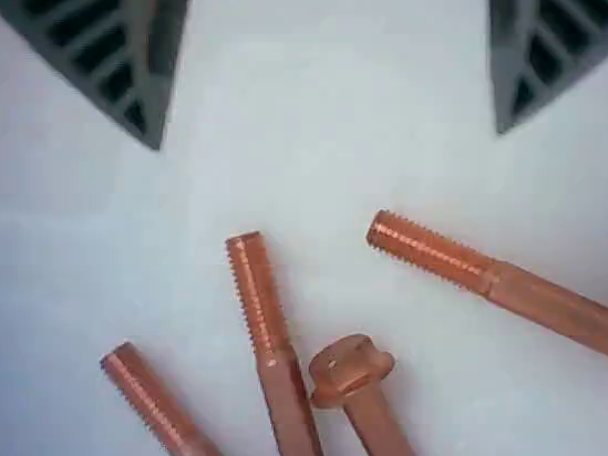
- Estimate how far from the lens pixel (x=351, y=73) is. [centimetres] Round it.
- 5 centimetres.
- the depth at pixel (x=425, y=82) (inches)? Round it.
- 2 inches.
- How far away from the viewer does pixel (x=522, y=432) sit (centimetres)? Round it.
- 5 centimetres.
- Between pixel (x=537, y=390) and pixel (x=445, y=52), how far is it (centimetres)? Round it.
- 3 centimetres.
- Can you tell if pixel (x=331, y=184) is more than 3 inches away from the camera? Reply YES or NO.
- NO.
